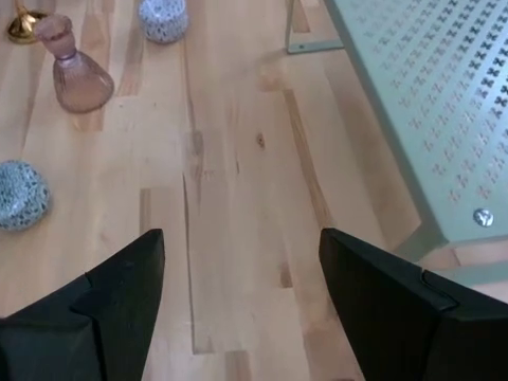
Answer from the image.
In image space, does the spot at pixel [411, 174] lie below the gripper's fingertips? No.
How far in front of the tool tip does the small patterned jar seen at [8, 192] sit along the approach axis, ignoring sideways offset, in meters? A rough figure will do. Still 0.19 m.
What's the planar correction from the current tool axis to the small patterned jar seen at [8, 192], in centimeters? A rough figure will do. You'd move 20 cm left and 5 cm down.
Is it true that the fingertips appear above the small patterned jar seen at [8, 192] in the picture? No.
